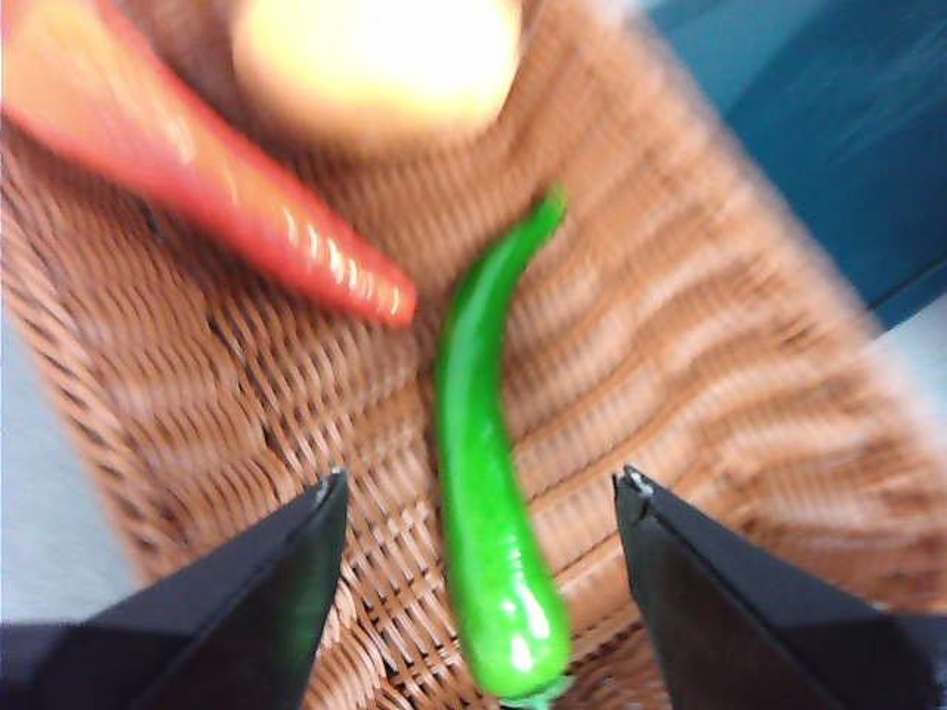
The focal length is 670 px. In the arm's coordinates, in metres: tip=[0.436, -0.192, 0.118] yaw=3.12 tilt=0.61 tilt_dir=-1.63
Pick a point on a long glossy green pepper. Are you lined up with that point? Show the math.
Long glossy green pepper: pixel (489, 490)
Spot straight below the gripper: (480, 503)
Gap right in the picture ≈ 0.003 m
Gap up in the picture ≈ 0.004 m
Picture right, in the arm's axes = (cos(yaw), sin(yaw)) = (cos(3.12), sin(3.12)) = (-1.000, 0.022)
Picture up, in the arm's axes = (-sin(yaw), cos(yaw)) = (-0.022, -1.000)
Move = gap right * picture right + gap up * picture up = 0.003 * (-1.000, 0.022) + 0.004 * (-0.022, -1.000) = (-0.003, -0.004) m
Goal = tip + move = (0.436, -0.192) + (-0.003, -0.004) = (0.433, -0.196) m
Length of the move = sqrt((-0.003)^2 + (-0.004)^2) = 0.005 m
Lined up (within 0.02 m)? 0.005 < 0.02, so yes
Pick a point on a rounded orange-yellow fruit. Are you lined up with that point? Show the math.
Rounded orange-yellow fruit: pixel (378, 61)
Spot straight below the gripper: (480, 503)
Gap right in the picture ≈ -0.030 m
Gap up in the picture ≈ 0.131 m
Picture right, in the arm's axes = (cos(yaw), sin(yaw)) = (cos(3.12), sin(3.12)) = (-1.000, 0.022)
Picture up, in the arm's axes = (-sin(yaw), cos(yaw)) = (-0.022, -1.000)
Move = gap right * picture right + gap up * picture up = -0.030 * (-1.000, 0.022) + 0.131 * (-0.022, -1.000) = (0.027, -0.132) m
Goal = tip + move = (0.436, -0.192) + (0.027, -0.132) = (0.463, -0.324) m
Length of the move = sqrt(0.027^2 + (-0.132)^2) = 0.135 m
Lined up (within 0.02 m)? 0.135 >= 0.02, so no
